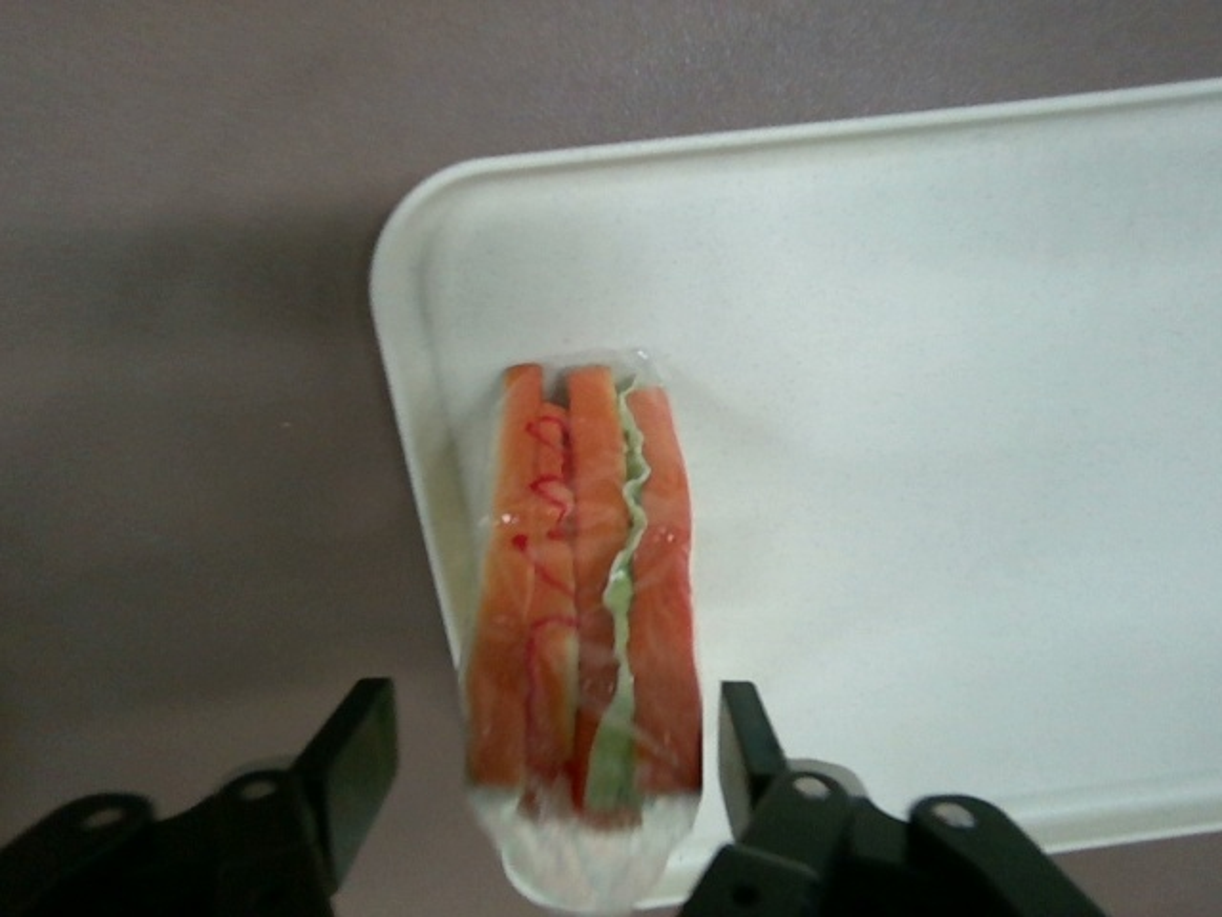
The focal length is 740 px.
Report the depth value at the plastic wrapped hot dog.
5.7 inches
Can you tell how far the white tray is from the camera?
8.5 inches
